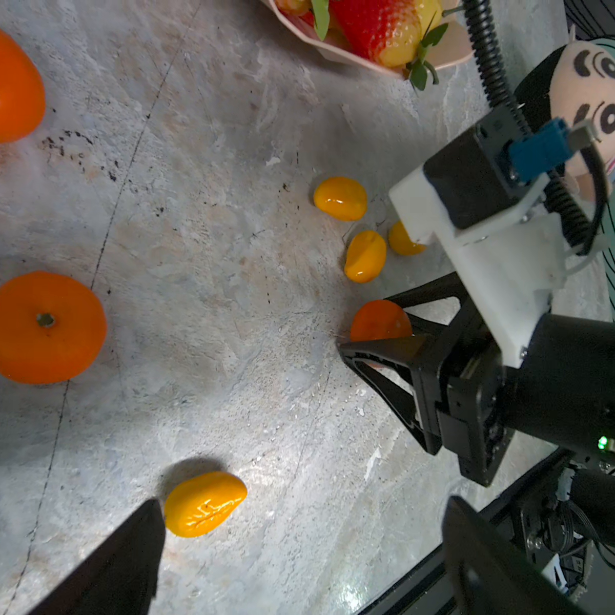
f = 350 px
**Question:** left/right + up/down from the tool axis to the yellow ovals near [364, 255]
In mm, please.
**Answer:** You point straight at the yellow ovals near [364, 255] after moving 40 mm to the right and 17 mm up.

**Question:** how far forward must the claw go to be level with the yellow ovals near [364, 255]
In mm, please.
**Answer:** To be level with the yellow ovals near [364, 255], the gripper must still advance 159 mm.

